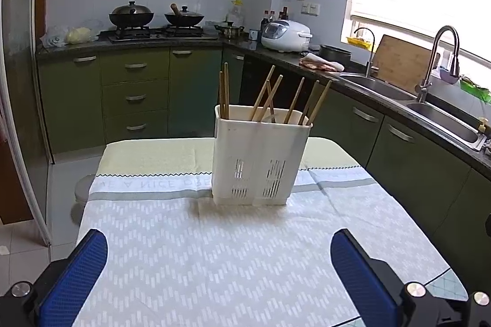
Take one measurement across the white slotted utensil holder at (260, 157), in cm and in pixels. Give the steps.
Physical size ~ 13.8 cm
Edges: (213, 153), (301, 158)
Apparent size = sqrt((301 - 213)**2 + (158 - 153)**2) = 88 px
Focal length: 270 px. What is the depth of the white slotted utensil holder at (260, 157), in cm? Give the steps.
Depth = focal length * physical size / apparent size = 270 * 13.8 / 88 = 42.3 cm
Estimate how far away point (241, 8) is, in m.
2.252
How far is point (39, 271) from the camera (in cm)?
97.5
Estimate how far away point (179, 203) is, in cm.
45.1
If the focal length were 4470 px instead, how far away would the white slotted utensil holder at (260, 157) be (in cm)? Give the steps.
Depth = focal length * physical size / apparent size = 4470 * 13.8 / 88 = 701.0 cm
